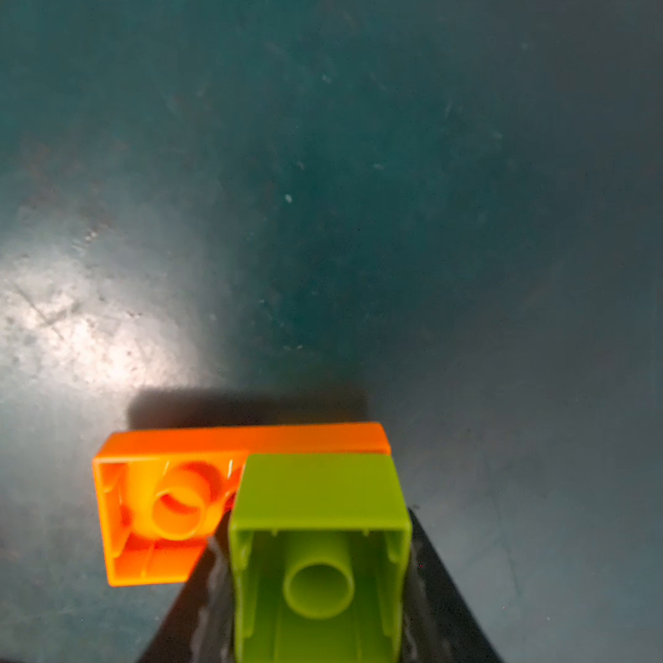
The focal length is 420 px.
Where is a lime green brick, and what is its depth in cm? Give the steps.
Location: (320, 518)
Endpoints: (232, 563), (407, 561)
Span in the image = √((407 - 232)² + (563 - 561)²) = 175 px
Actual span ≈ 3.2 cm
Depth = focal length · actual span / span in the image = 420 · 3.2 / 175 = 7.7 cm
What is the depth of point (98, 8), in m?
0.084
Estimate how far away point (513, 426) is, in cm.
11.3
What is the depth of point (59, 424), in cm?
10.3
